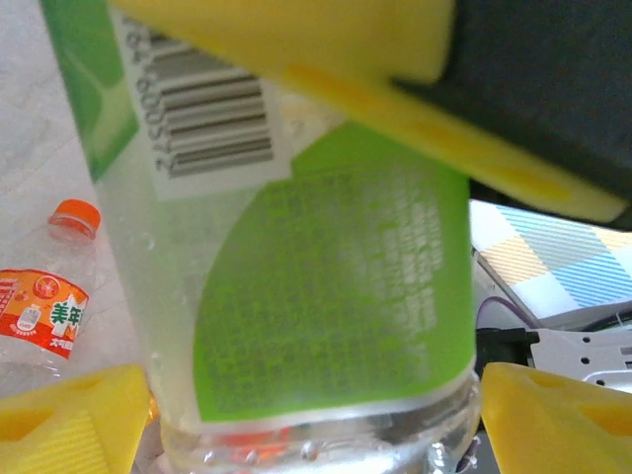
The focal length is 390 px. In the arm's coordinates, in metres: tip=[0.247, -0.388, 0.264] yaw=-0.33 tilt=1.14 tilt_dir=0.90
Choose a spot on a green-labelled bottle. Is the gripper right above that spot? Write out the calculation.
Green-labelled bottle: at (326, 296)
Spot straight below the gripper: (104, 450)
Error right in the picture ≈ -0.024 m, ignoring height (the point only appears right of the landing spot because of the viewpoint)
Error up in the picture ≈ 0.002 m
Picture right, in the arm's axes = (cos(yaw), sin(yaw)) = (cos(-0.33), sin(-0.33)) = (0.946, -0.324)
Picture up, in the arm's axes = (-sin(yaw), cos(yaw)) = (0.324, 0.946)
Move = error right * picture right + error up * picture up = -0.024 * (0.946, -0.324) + 0.002 * (0.324, 0.946) = (-0.022, 0.010) m
Goal = tip + move = (0.247, -0.388) + (-0.022, 0.010) = (0.225, -0.378) m
Length of the move = sqrt((-0.022)^2 + 0.010^2) = 0.024 m
Lined up (within 0.02 m)? 0.024 >= 0.02, so no
